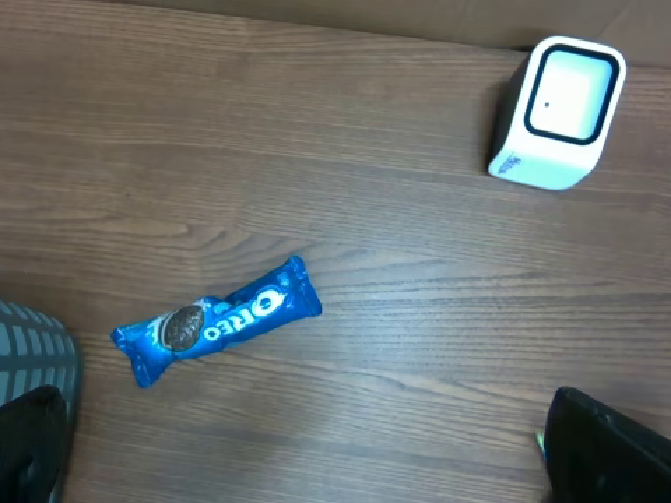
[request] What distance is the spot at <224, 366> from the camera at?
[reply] 0.439 m
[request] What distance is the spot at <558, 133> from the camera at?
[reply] 0.443 m
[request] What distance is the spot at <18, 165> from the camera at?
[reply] 0.459 m
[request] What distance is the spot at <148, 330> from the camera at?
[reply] 0.403 m
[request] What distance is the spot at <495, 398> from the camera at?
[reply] 0.455 m
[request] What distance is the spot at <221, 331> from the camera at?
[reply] 0.416 m
